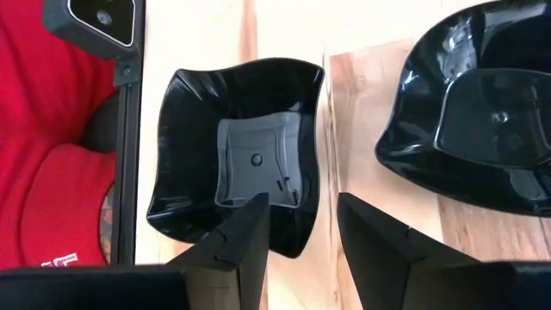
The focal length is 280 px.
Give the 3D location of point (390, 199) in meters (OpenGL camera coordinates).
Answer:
(0.054, -0.022, -0.138)

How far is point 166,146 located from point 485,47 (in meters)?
0.158

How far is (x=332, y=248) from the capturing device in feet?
0.475

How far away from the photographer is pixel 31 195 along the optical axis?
0.366m

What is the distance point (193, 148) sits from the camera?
0.161 meters

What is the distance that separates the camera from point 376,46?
0.500 ft

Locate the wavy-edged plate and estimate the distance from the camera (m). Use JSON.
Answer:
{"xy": [237, 155], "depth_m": 0.166}

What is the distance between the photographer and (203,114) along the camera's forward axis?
0.536ft

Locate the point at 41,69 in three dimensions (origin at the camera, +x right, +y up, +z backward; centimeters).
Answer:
(-37.5, 13.4, -43.2)

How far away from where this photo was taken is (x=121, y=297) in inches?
1.41

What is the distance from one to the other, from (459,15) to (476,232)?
0.093 m

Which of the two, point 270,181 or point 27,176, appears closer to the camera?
point 270,181

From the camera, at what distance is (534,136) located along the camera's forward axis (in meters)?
0.113

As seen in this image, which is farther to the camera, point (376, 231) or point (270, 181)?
point (270, 181)

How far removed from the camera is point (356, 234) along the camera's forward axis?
0.279 feet

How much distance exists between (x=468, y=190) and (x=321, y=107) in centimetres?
8.3

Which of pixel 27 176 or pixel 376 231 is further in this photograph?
pixel 27 176

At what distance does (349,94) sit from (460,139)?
0.058 metres
